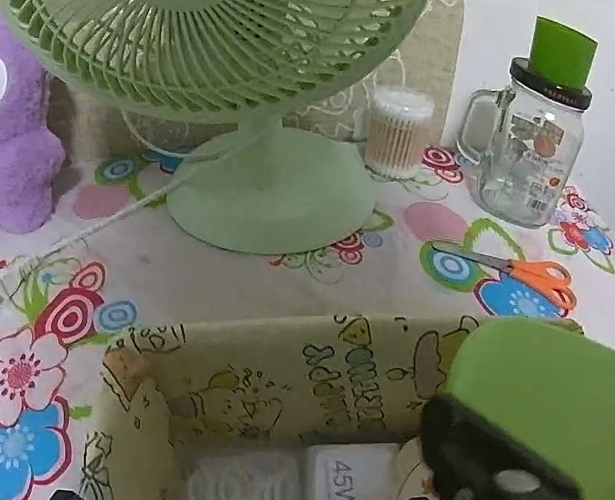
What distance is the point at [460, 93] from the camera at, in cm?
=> About 45.1 cm.
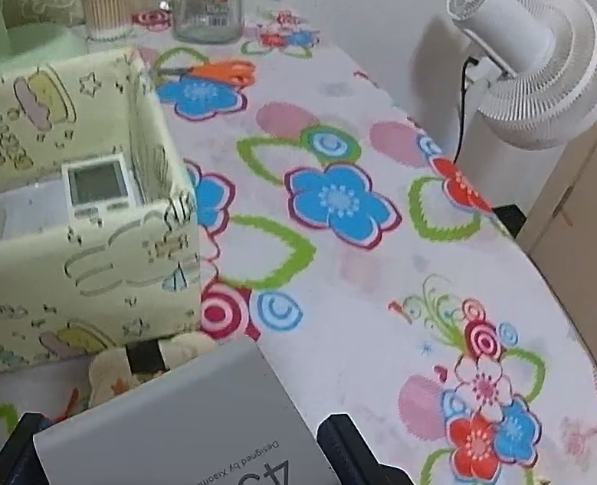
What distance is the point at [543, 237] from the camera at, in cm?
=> About 130.3 cm.
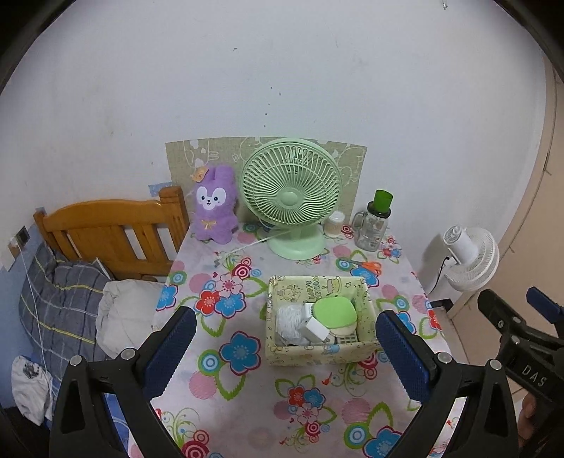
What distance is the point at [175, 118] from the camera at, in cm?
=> About 46.7 cm.
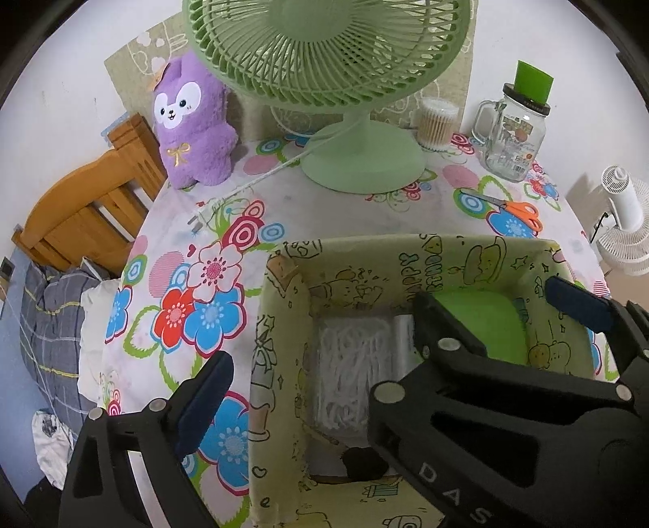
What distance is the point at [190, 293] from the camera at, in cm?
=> About 24.1 cm.
